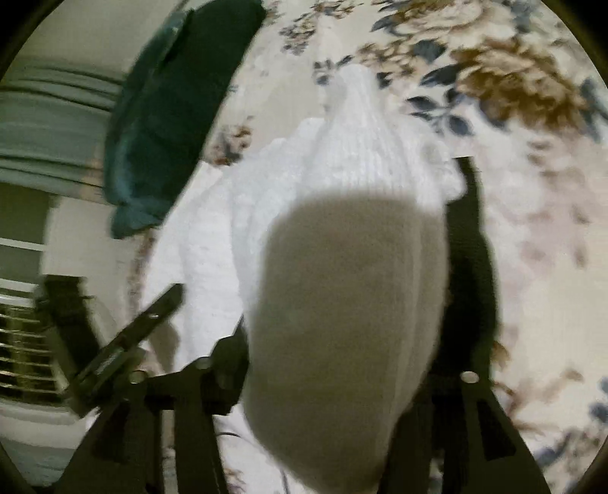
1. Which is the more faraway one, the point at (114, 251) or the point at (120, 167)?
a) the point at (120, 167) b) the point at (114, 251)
b
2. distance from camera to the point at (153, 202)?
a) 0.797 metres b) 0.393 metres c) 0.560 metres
b
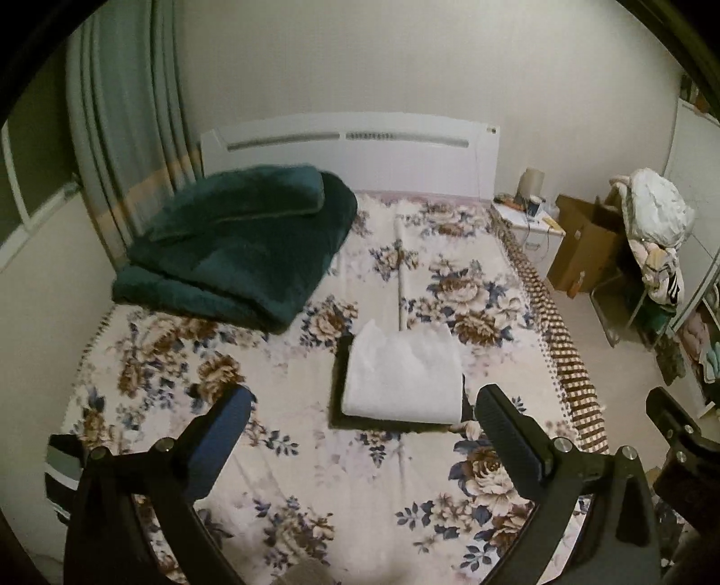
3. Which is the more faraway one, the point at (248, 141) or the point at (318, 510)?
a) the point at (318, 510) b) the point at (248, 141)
b
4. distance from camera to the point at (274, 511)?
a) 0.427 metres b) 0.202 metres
a
